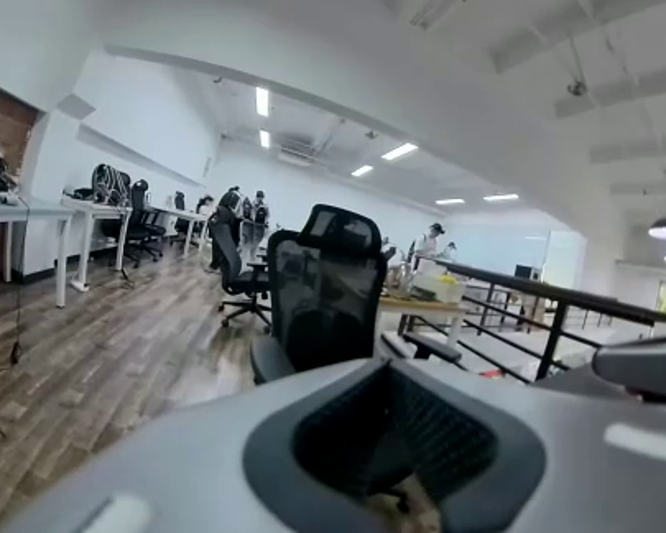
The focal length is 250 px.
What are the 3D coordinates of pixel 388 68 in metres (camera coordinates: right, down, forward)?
(0.465, -1.881, 1.870)

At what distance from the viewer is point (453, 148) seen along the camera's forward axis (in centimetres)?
220.1

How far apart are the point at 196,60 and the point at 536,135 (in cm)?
415.4

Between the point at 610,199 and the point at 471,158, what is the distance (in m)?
4.87

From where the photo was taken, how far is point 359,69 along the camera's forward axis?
1.82 m

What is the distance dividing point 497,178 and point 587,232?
10.115 feet

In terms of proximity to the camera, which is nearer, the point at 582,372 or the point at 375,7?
the point at 582,372

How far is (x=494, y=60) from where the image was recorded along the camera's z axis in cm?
201.1

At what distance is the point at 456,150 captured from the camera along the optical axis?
2214 mm

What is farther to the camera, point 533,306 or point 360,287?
point 533,306

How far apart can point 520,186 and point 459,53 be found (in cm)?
188.4

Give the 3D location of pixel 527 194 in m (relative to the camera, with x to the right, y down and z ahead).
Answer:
(2.646, -0.946, 2.660)

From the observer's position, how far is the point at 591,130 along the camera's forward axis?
2.25 m

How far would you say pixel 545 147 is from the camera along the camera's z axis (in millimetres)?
2545

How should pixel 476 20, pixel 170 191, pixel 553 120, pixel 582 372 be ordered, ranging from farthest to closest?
pixel 170 191 > pixel 553 120 > pixel 476 20 > pixel 582 372

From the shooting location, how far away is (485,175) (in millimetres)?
2469

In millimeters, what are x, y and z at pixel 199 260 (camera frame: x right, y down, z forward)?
(-2391, -63, 4334)

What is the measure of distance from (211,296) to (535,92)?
5.01m

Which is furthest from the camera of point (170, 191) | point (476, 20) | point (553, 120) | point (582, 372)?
point (170, 191)

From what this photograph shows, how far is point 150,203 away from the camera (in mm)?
3771

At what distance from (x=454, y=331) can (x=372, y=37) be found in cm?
268.8

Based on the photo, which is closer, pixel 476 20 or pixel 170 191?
pixel 476 20

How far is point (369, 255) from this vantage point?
103.7cm
